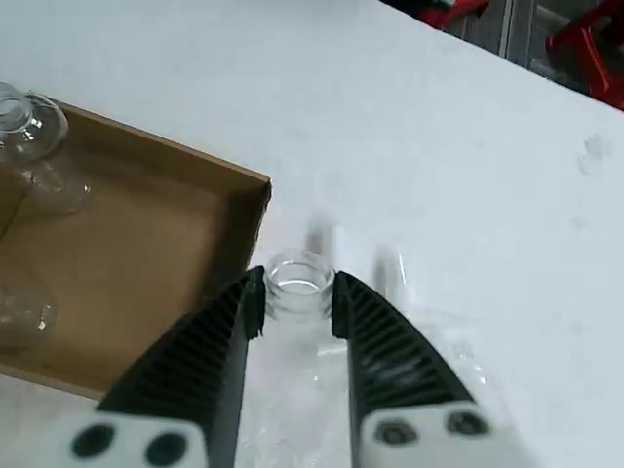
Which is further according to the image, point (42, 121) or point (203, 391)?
point (42, 121)

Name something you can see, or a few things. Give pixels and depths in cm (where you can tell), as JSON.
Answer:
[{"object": "uncapped bottle", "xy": [297, 272]}, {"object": "cardboard box", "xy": [249, 209], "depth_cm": 33.4}]

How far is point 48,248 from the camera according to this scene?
29.4cm

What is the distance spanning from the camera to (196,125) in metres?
0.35

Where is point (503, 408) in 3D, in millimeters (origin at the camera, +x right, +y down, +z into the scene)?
(142, 135, 342)

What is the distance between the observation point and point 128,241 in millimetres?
308

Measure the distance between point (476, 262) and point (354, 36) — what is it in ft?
0.76

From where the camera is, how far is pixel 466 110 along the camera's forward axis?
413mm

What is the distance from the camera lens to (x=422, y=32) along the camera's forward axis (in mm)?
425

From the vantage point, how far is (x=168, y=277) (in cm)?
30.7

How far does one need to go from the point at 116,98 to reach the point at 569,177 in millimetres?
405

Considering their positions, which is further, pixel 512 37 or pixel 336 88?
pixel 512 37

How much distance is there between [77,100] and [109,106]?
2.3cm

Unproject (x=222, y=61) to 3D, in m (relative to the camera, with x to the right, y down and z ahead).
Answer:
(-0.080, -0.143, 0.367)

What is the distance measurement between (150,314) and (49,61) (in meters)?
0.21

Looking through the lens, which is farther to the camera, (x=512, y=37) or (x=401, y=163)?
(x=512, y=37)

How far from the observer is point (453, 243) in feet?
1.22

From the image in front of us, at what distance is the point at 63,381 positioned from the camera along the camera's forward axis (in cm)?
24.2
